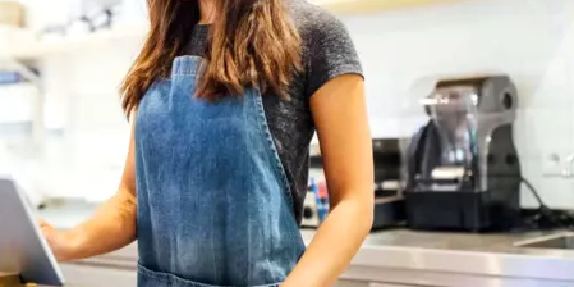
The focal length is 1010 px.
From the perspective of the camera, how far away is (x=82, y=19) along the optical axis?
370 cm

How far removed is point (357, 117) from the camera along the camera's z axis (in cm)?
144

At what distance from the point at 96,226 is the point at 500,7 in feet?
5.34

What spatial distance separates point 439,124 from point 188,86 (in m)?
1.37

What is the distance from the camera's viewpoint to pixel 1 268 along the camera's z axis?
1.06 m

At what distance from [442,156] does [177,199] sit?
1.37 m

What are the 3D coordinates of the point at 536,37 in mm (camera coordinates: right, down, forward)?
(671, -287, 2810)

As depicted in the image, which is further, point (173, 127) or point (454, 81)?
point (454, 81)

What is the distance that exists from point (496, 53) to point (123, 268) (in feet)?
4.06

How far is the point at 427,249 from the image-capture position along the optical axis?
233 centimetres

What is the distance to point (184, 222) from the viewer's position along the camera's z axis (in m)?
1.49

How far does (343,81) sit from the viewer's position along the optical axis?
4.72 feet

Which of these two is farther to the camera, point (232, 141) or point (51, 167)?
point (51, 167)

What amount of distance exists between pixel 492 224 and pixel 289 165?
1.29 meters

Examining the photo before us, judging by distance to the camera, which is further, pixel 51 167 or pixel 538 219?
pixel 51 167

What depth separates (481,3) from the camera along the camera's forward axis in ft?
9.49

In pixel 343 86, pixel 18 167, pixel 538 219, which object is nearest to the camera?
pixel 343 86

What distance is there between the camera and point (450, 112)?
2.73m

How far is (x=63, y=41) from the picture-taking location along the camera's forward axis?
3646 millimetres

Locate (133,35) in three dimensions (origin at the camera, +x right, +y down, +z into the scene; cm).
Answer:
(-54, -38, 351)

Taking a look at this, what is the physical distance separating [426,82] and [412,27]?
184 mm

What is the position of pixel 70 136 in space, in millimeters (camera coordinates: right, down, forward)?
(-857, -27, 3951)

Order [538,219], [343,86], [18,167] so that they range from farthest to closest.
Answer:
[18,167]
[538,219]
[343,86]
